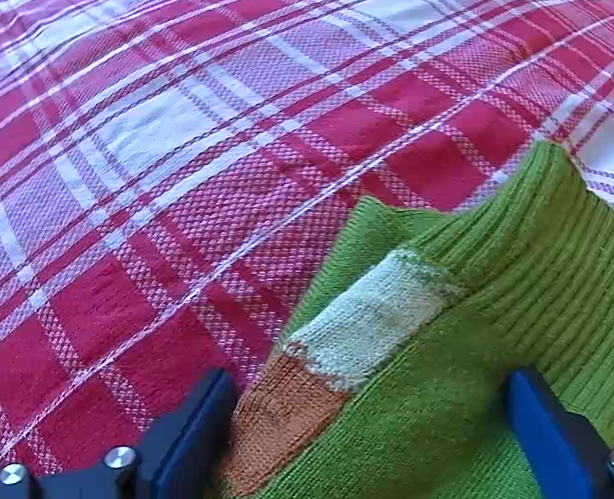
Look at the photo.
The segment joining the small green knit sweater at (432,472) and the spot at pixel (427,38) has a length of 21.7 cm.
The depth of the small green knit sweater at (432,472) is 8.2 cm.
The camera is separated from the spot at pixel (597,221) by 12.2 cm.
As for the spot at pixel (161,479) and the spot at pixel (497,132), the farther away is the spot at pixel (497,132).
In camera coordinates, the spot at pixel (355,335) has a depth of 9.8 cm.
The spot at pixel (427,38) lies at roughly 20.8 cm from the camera.
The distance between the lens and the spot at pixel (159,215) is 14.6 cm.
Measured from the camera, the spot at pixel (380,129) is 16.8 cm away.
